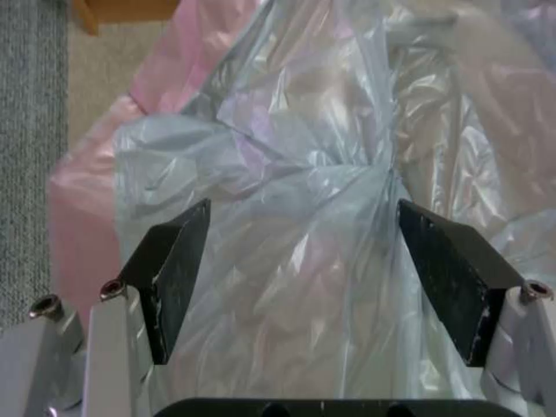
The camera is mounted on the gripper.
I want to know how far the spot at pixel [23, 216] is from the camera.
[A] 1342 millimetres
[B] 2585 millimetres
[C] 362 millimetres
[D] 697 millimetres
C
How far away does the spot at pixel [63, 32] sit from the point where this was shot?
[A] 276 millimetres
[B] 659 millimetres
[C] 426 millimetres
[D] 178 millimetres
C
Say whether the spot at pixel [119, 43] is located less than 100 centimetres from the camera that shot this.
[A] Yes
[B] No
A
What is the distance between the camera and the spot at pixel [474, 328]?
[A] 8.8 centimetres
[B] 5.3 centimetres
A
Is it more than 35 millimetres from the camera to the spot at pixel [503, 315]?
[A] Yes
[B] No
A
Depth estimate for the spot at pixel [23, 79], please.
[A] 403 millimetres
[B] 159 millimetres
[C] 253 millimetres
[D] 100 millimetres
A
